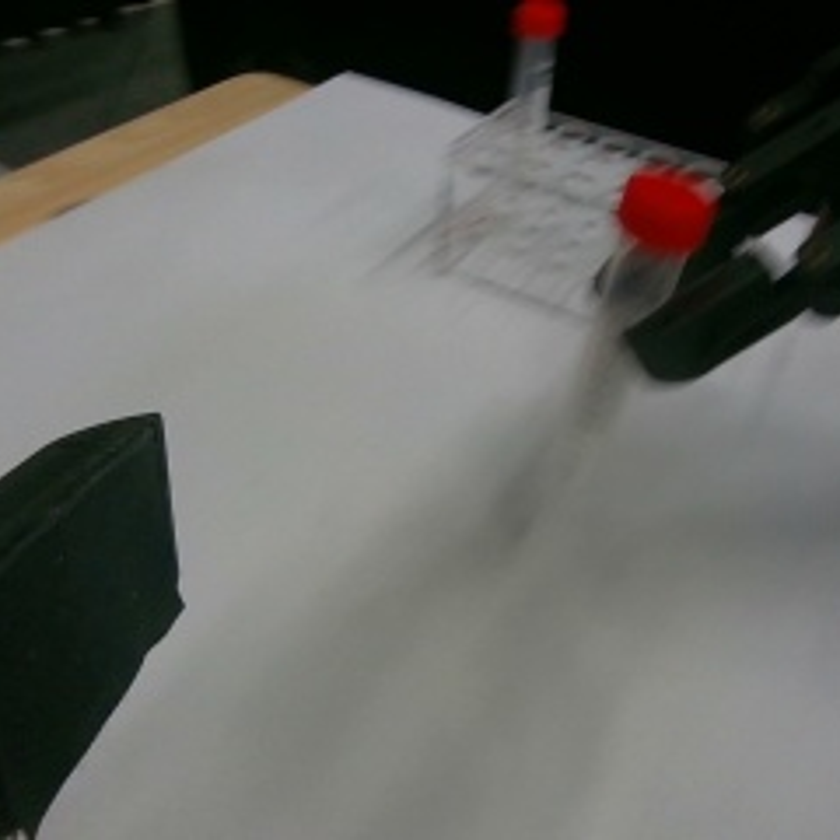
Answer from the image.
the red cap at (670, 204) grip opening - 2 cm.
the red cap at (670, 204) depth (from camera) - 17 cm.
